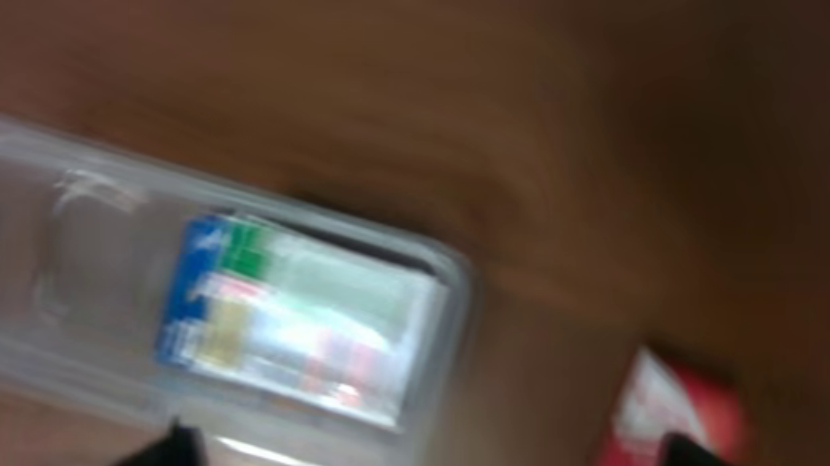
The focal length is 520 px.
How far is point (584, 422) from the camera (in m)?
0.354
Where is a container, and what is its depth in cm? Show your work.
Location: (156, 295)
Edge pixels: (136, 422), (207, 177)
Apparent size = √((207 − 136)² + (422 − 177)²) = 255 px
Physical size ≈ 18.5 cm
Distance = focal length × physical size / apparent size = 520 × 18.5 / 255 = 37.7 cm
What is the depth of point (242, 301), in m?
0.333
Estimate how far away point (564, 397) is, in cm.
35.5
